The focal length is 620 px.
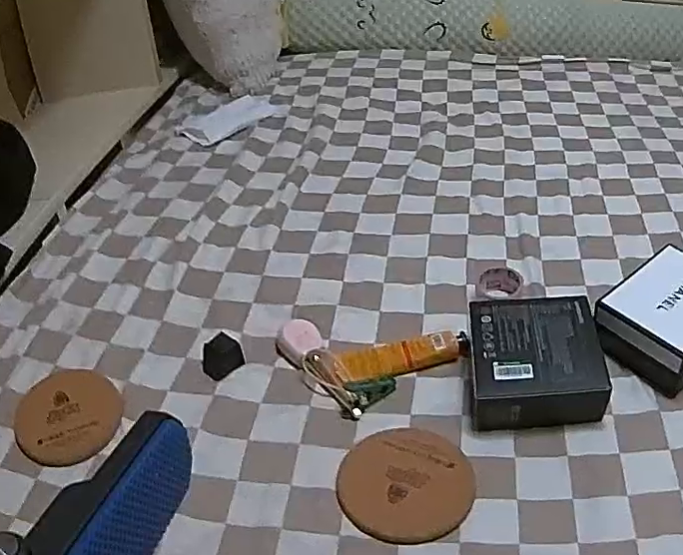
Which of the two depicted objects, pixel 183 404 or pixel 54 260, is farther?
pixel 54 260

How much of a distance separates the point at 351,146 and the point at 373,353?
1.191ft

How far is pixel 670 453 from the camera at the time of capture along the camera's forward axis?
395 millimetres

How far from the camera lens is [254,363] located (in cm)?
51.3

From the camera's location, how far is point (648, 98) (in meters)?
0.85

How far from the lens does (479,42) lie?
1.00 metres

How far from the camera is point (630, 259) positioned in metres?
0.56

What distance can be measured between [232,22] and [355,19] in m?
0.25

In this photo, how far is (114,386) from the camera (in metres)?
0.48

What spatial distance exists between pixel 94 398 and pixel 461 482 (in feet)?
0.97

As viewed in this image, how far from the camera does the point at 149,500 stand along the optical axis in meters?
0.10

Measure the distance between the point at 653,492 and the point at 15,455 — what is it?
48.2 centimetres

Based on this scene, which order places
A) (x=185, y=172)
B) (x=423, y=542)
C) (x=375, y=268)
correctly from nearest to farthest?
1. (x=423, y=542)
2. (x=375, y=268)
3. (x=185, y=172)

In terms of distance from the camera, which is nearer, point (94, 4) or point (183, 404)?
point (183, 404)

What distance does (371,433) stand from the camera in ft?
1.50

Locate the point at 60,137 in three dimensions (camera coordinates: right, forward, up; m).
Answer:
(-0.420, 0.821, 0.196)

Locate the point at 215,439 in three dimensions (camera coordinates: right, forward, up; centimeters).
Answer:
(-9.9, 45.3, -12.3)
